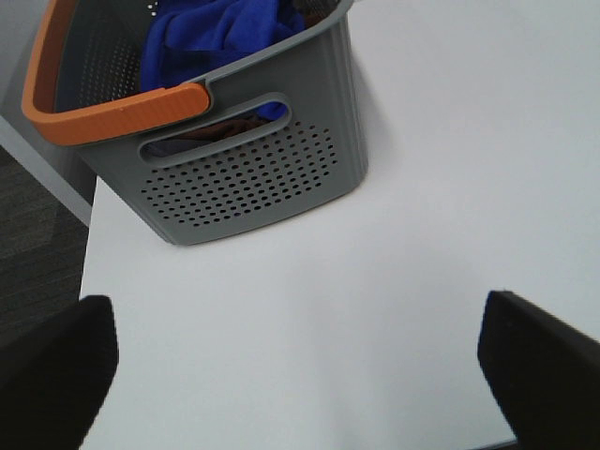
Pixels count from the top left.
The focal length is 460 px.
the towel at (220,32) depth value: 21.9 in.
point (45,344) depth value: 3.5 in.
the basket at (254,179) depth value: 16.0 in.
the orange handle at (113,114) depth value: 12.5 in.
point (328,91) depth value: 14.1 in.
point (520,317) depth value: 4.1 in.
